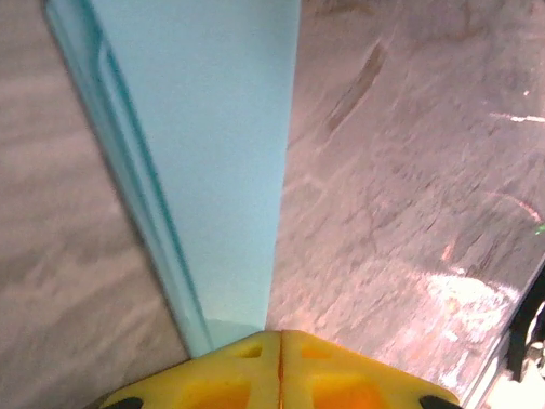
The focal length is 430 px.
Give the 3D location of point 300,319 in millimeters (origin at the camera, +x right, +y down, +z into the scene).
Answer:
(6, 27, 100)

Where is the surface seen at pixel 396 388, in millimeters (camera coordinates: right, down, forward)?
(19, 29, 66)

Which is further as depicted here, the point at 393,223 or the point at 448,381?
the point at 448,381

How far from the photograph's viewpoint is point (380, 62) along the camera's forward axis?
0.095 meters

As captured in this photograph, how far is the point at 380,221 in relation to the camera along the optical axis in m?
0.114

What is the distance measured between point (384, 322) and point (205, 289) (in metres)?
0.078

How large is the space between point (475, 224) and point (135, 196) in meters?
0.150

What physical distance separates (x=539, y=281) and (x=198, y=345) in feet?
0.981

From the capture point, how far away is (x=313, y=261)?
0.319ft

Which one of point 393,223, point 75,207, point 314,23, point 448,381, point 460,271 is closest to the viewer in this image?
point 75,207

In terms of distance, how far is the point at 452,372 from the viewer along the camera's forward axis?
0.680 ft

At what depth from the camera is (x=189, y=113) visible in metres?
0.064

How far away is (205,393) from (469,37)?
0.118 meters

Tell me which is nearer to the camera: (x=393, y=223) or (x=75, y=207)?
(x=75, y=207)

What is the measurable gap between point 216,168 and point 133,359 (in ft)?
0.112

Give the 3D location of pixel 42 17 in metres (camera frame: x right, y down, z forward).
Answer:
(-0.026, -0.021, 0.047)

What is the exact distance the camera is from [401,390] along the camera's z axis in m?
0.066

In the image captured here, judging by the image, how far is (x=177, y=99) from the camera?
0.062 meters

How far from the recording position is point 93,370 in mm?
65

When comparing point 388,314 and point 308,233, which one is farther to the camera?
point 388,314

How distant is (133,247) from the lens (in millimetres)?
64

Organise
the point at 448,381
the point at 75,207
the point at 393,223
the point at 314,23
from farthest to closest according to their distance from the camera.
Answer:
the point at 448,381, the point at 393,223, the point at 314,23, the point at 75,207

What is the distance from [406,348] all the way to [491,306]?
0.101 meters
